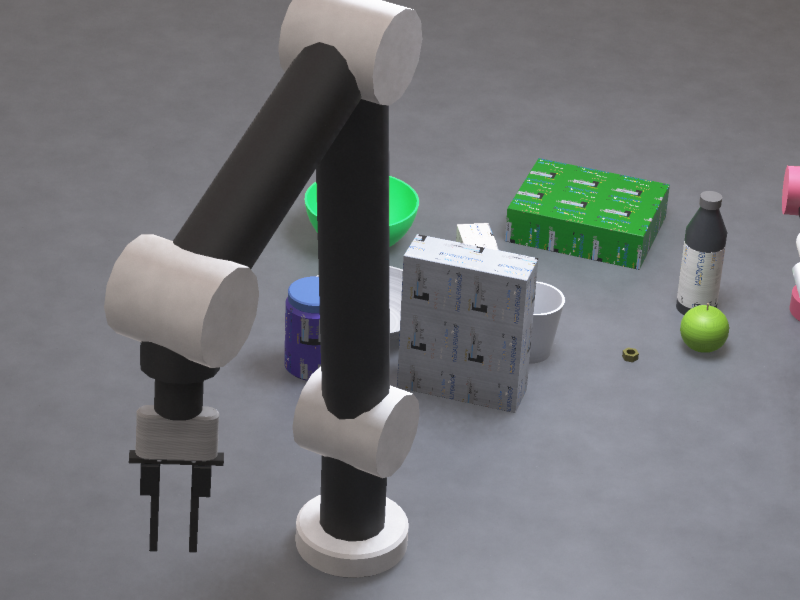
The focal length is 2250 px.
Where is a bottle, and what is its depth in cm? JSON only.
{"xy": [702, 255], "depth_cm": 308.0}
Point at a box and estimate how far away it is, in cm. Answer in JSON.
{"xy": [466, 322], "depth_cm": 287.5}
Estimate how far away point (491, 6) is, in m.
3.968
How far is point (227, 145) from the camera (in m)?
3.499
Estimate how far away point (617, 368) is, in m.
3.022
